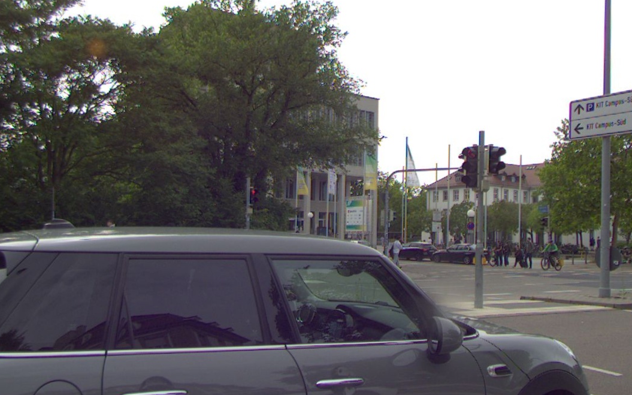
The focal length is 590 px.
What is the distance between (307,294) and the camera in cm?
403

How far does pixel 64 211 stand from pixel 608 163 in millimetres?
37192

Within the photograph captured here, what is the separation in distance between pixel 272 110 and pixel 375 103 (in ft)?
144

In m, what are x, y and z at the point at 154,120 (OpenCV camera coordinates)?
(-6.97, -3.17, 25.22)

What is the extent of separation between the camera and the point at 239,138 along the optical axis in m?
35.6

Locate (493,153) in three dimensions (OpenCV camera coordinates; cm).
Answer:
(357, -85, 1221)

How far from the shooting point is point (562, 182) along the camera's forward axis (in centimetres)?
4274

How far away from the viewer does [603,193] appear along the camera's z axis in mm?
45173

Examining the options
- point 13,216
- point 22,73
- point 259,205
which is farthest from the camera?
point 259,205

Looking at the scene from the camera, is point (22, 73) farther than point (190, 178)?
No

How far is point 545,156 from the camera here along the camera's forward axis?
46.5 metres

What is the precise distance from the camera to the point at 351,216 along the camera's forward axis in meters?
59.0

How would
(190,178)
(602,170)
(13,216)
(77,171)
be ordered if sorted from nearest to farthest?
(13,216)
(190,178)
(77,171)
(602,170)

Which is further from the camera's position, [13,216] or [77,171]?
[77,171]

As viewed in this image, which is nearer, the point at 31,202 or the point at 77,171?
the point at 31,202

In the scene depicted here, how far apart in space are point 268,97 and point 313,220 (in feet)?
139

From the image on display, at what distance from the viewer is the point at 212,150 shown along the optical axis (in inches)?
1475

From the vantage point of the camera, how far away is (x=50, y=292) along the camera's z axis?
3141mm

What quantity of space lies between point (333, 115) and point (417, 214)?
38.9 m

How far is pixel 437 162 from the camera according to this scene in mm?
33910

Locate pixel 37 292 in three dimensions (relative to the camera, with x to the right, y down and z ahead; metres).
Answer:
(-1.49, 0.49, 3.06)

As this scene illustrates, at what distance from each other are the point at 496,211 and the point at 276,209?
39.4m

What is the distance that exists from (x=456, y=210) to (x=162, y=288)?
7005 centimetres
